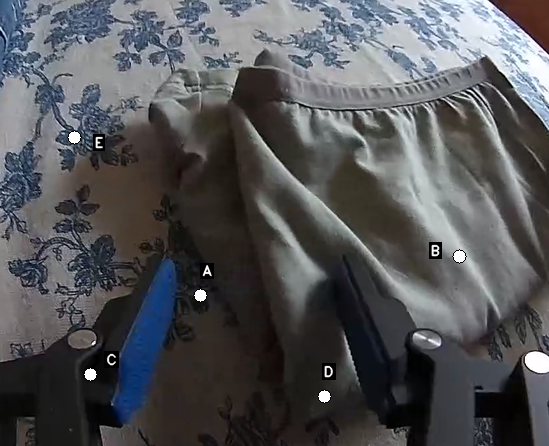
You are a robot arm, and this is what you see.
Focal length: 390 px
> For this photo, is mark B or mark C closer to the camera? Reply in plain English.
Mark C, it seems.
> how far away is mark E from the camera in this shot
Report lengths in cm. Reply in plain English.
Roughly 15.8 cm from the viewpoint.
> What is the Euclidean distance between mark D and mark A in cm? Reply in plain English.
Approximately 5.4 cm.
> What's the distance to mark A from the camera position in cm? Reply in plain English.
It's roughly 13.3 cm from the lens.
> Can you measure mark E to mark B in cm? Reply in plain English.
About 17.0 cm.
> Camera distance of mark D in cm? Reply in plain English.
It's 10.7 cm away.
